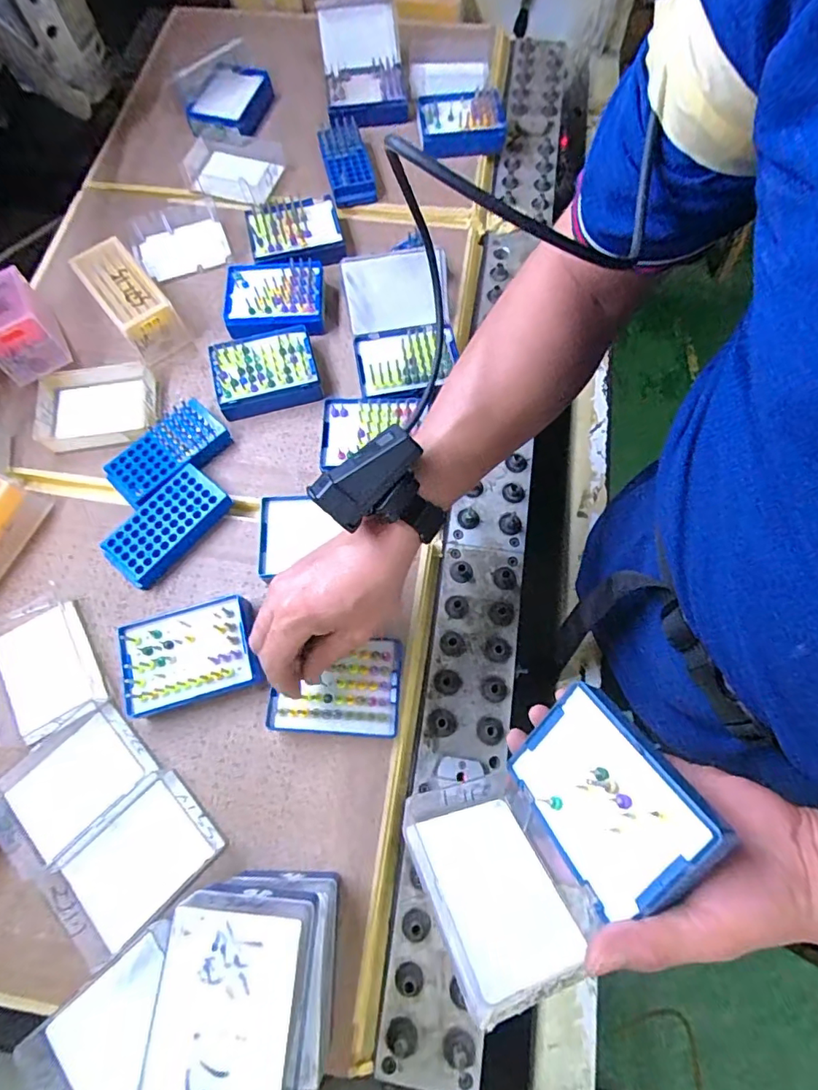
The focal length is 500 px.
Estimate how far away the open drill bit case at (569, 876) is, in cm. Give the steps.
Edge pixels: (469, 1016), (731, 829)
Physical size ≈ 18.4 cm
Apparent size = sqrt((731 - 469)^2 + (1016 - 829)^2) = 322 px
Depth = focal length * physical size / apparent size = 500 * 18.4 / 322 = 28.6 cm
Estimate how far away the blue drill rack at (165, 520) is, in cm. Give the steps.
Edge pixels: (118, 572), (214, 483)
Physical size ≈ 12.5 cm
Apparent size = sqrt((214 - 118)^2 + (572 - 483)^2) = 131 px
Depth = focal length * physical size / apparent size = 500 * 12.5 / 131 = 47.7 cm
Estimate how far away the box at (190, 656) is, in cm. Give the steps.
Edge pixels: (120, 661), (253, 623)
Physical size ≈ 12.0 cm
Apparent size = sqrt((253 - 120)^2 + (661 - 623)^2) = 138 px
Depth = focal length * physical size / apparent size = 500 * 12.0 / 138 = 43.5 cm
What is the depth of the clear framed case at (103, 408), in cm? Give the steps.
Edge pixels: (34, 415), (157, 400)
Physical size ≈ 12.8 cm
Apparent size = sqrt((157 - 34)^2 + (415 - 400)^2) = 124 px
Depth = focal length * physical size / apparent size = 500 * 12.8 / 124 = 51.6 cm
